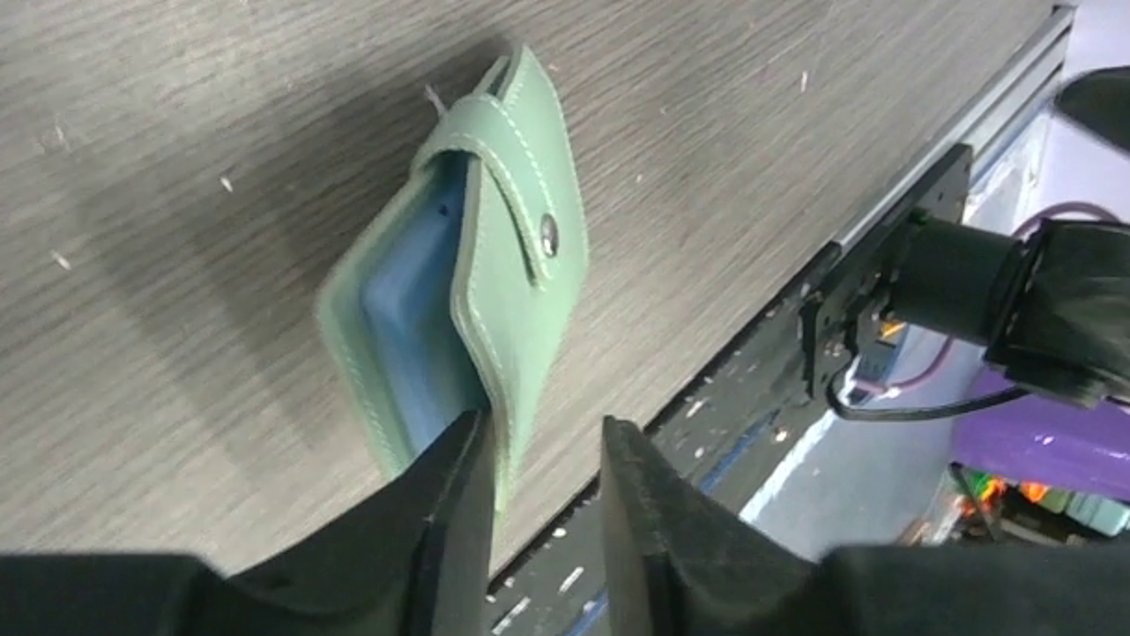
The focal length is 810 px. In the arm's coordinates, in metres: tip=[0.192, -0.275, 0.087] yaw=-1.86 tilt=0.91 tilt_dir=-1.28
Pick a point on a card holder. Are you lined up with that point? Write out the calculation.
Card holder: at (450, 289)
Going straight down, the gripper lands at: (319, 314)
Gap right in the image ≈ -0.002 m
Gap up in the image ≈ 0.022 m
Image right, in the arm's axes = (cos(yaw), sin(yaw)) = (cos(-1.86), sin(-1.86)) = (-0.285, -0.958)
Image up, in the arm's axes = (-sin(yaw), cos(yaw)) = (0.958, -0.285)
Move = gap right × image right + gap up × image up = -0.002 × (-0.285, -0.958) + 0.022 × (0.958, -0.285) = (0.022, -0.004) m
Goal = tip + move = (0.192, -0.275) + (0.022, -0.004) = (0.214, -0.279) m
Distance to move = √(0.022² + (-0.004)²) = 0.022 m
Lined up (within 0.02 m)? 0.022 ≥ 0.02, so no
